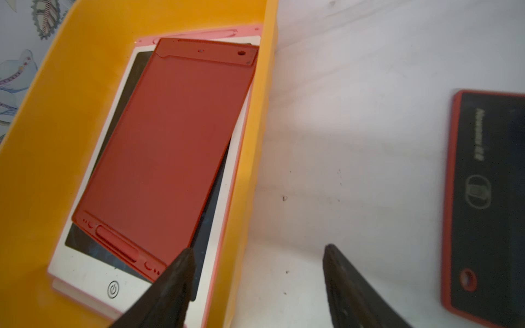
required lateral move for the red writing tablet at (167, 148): left
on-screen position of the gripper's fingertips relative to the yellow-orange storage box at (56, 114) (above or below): below
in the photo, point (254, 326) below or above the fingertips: below
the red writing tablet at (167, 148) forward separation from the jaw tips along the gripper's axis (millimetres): 99
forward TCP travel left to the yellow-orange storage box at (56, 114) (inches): 4.7
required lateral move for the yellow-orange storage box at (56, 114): left
